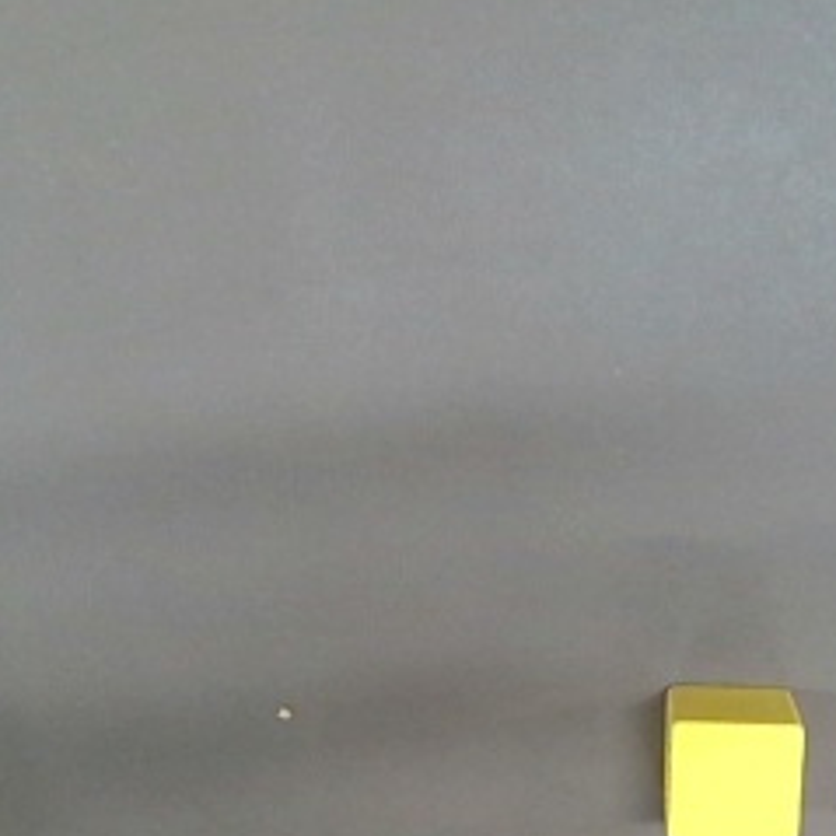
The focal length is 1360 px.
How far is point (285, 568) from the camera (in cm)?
54.1
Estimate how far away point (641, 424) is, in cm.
52.7
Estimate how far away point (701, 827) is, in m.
0.519
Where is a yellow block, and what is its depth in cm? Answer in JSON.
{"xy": [729, 736], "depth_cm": 50.9}
